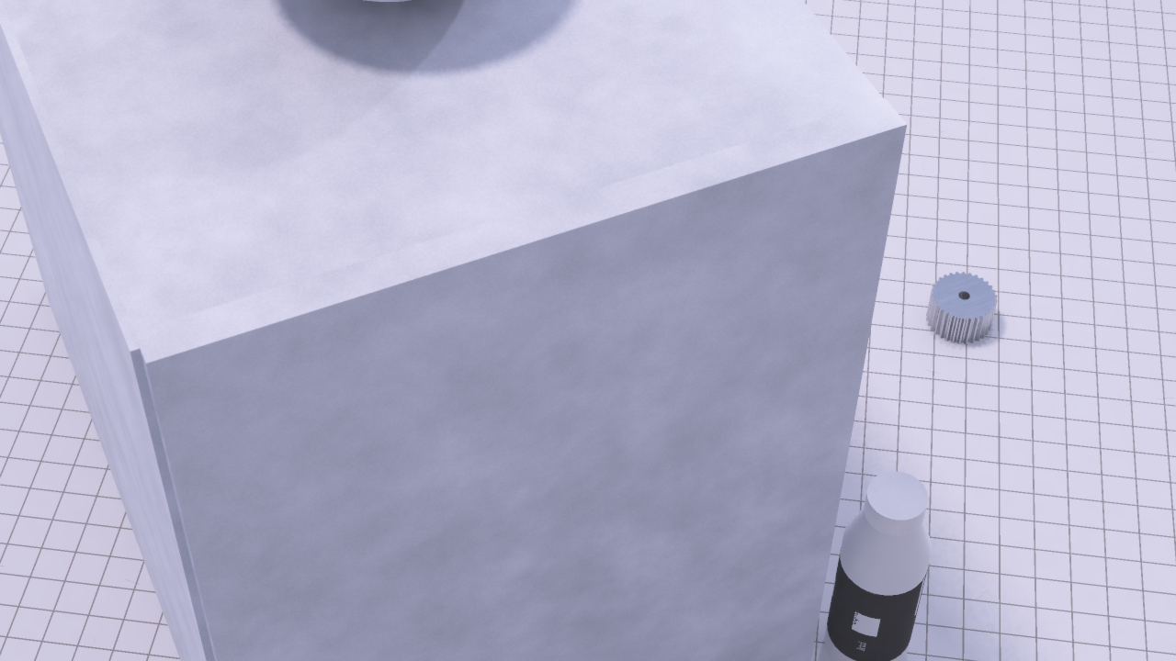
Question: Is the gear at (961, 308) less than 63 cm out from the lens? Answer yes or no.
Answer: no

Question: Tell me how far into the scene the bottle at (880, 573) sits, measured from the camera.
Answer: roughly 98.0 cm

Question: Tell me whether pixel (907, 260) is closer to the camera than pixel (373, 402). Answer yes or no.
Answer: no

Question: Quick one: depth of pixel (481, 554)?
Answer: roughly 84.5 cm

Question: what depth is pixel (135, 523) at
Answer: roughly 105.0 cm

Question: From the camera's point of view, is pixel (1029, 237) or pixel (705, 616) farther away?
Answer: pixel (1029, 237)

Question: From this vantage point, how far off is pixel (891, 267)?
Answer: roughly 125.1 cm

